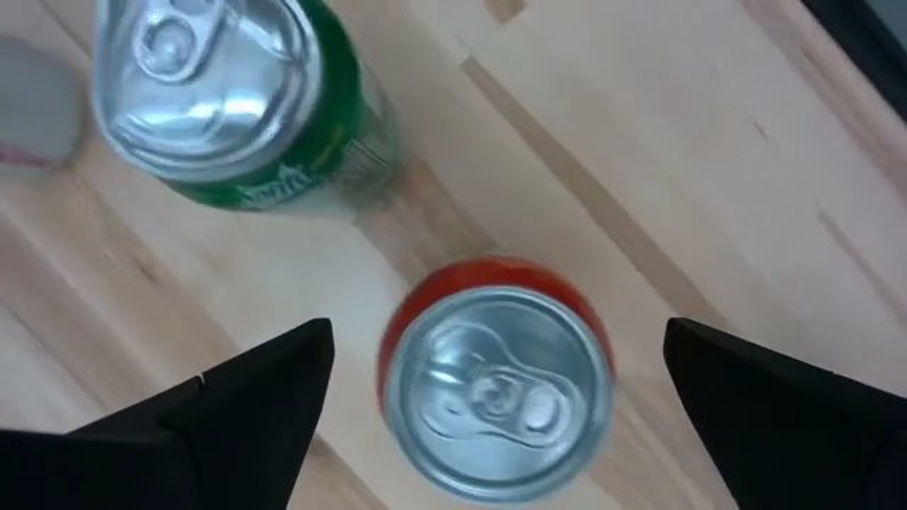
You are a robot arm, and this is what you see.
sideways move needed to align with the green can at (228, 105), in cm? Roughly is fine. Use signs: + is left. +6
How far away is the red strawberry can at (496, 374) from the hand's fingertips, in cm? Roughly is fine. 1
